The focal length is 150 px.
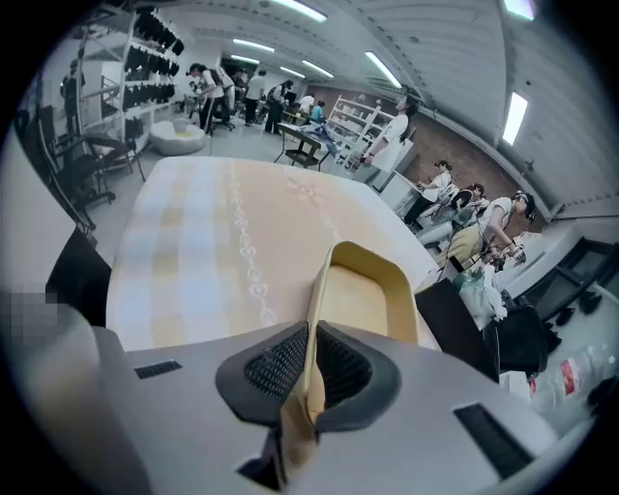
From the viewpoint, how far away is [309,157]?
1.852m

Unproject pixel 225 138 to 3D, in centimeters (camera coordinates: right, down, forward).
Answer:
(-204.6, -262.6, 269.9)

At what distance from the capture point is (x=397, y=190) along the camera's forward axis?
10.078 feet

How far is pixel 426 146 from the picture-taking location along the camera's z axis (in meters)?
3.322

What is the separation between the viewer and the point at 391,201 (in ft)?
10.701

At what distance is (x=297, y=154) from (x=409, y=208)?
331.1cm

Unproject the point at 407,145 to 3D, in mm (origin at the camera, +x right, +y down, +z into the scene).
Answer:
(2762, -2994, 3262)

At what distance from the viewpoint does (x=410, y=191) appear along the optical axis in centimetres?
290.5

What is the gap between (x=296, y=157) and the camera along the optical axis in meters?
2.065

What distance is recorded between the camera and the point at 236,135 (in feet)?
9.916

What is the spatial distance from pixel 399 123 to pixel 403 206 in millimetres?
2552

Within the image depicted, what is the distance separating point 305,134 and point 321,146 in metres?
0.285

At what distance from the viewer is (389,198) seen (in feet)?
10.777

